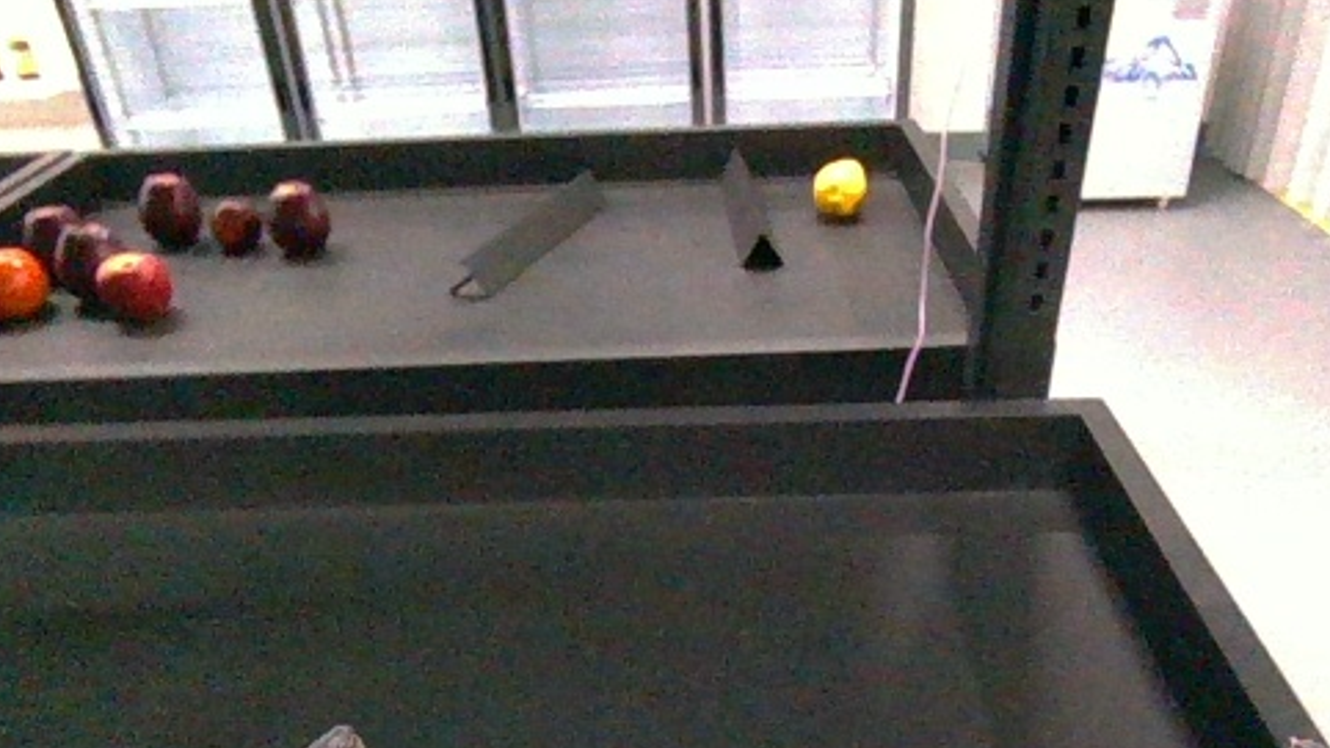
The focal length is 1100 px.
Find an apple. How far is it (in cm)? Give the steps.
Position in the image: (166, 197)
Edge pixels: (169, 172), (169, 249)
Size in pixels = 249 − 172 = 77 px
Real size ≈ 9.7 cm
Distance = focal length × real size ÷ size in pixels = 1100 × 9.7 ÷ 77 = 138.6 cm
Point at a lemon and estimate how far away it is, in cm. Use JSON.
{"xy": [842, 183], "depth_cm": 141.4}
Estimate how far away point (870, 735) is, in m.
0.673
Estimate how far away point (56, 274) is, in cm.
130.9
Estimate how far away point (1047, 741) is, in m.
0.665
